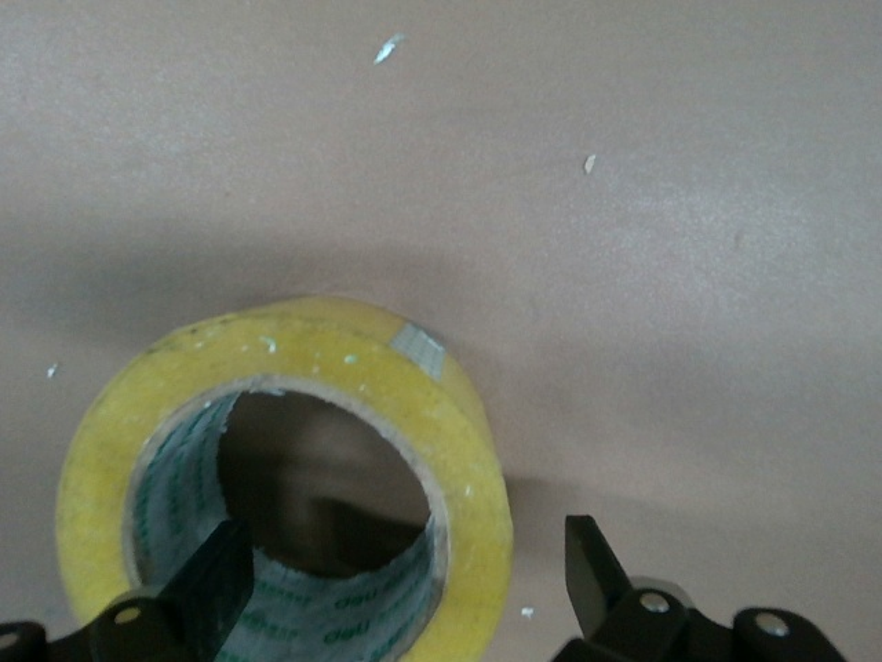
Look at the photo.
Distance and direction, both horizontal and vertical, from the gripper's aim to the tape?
62 millimetres left, 26 millimetres up

